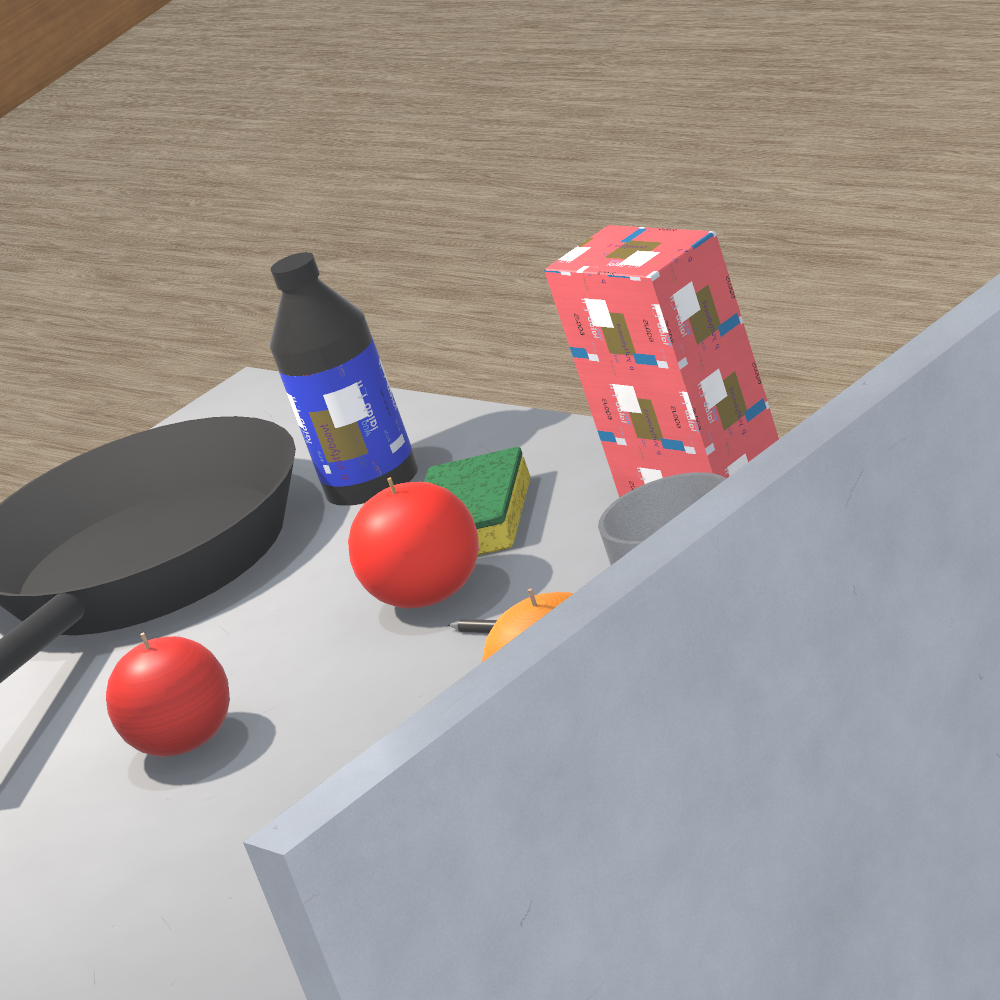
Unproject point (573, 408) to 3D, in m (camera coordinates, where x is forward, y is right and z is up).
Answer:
(4.346, 0.097, 0.121)

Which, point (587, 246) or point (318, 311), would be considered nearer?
point (587, 246)

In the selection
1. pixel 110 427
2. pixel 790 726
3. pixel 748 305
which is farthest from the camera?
pixel 110 427

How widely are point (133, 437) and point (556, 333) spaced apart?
231.3 cm

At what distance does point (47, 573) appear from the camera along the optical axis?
2254 mm

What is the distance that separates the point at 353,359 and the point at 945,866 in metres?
1.040

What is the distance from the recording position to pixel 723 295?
1.995 meters

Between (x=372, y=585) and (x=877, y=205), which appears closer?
(x=372, y=585)

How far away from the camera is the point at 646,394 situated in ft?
6.596

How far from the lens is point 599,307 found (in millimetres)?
1999

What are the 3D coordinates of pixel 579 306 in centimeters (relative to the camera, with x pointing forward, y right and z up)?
(201.2, 4.9, 11.9)

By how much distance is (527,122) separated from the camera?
546.4 cm

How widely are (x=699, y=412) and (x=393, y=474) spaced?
28.7cm

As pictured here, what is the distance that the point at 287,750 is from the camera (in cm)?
192.1

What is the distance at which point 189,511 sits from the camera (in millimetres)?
2274

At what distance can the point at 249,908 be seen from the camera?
1.772 meters

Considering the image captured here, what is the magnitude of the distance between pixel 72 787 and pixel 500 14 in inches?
167.38
